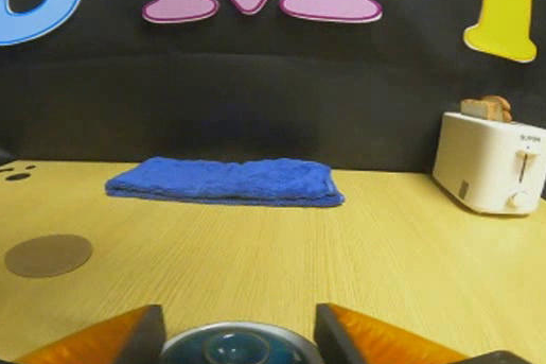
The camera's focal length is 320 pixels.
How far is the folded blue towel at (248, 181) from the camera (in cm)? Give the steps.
Physical size ≈ 32.4 cm
Opposite edges: (111, 179), (335, 183)
Apparent size = sqrt((335 - 111)^2 + (183 - 179)^2) = 224 px
Distance from the camera = focal length * physical size / apparent size = 320 * 32.4 / 224 = 46.3 cm
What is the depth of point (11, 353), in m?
0.16
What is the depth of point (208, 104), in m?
0.52
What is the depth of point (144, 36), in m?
0.44
